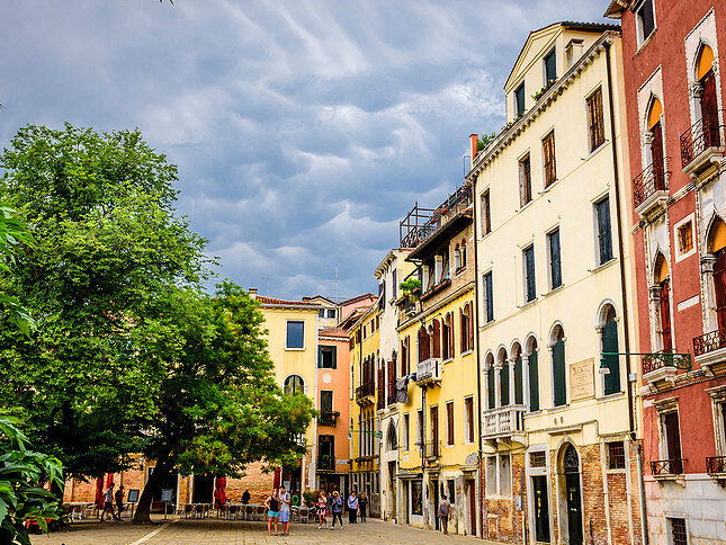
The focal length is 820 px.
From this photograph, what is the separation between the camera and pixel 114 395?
82.6 feet

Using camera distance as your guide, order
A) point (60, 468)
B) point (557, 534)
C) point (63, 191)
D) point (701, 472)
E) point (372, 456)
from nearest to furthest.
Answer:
point (60, 468) → point (701, 472) → point (557, 534) → point (63, 191) → point (372, 456)

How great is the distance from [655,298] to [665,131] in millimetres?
4021

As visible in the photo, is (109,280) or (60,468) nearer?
(60,468)

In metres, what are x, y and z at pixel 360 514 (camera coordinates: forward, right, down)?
(50.42, -0.15, 14.84)

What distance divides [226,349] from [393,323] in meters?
14.2

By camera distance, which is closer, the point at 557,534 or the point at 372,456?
the point at 557,534

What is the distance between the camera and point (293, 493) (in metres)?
55.5

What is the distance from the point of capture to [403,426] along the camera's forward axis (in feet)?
144

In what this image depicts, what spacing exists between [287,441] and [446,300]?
31.0 feet

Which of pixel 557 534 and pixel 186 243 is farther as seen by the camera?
pixel 186 243

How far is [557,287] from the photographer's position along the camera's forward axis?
2611 cm

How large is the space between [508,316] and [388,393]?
18.2 meters

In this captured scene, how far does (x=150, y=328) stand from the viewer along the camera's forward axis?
86.9 ft

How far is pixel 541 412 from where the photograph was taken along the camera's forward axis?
26768mm

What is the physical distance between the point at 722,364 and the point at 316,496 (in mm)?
35014

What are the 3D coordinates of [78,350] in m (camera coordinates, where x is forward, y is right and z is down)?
(25.66, -8.98, 2.47)

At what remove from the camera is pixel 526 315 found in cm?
2845

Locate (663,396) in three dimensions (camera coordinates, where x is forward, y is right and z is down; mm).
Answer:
(19493, 7034, 2922)

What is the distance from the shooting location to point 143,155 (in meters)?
31.7

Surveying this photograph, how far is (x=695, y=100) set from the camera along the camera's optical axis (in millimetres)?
18452

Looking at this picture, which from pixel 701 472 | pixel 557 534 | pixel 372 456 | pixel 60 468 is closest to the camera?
pixel 60 468

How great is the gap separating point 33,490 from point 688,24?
18.5 metres
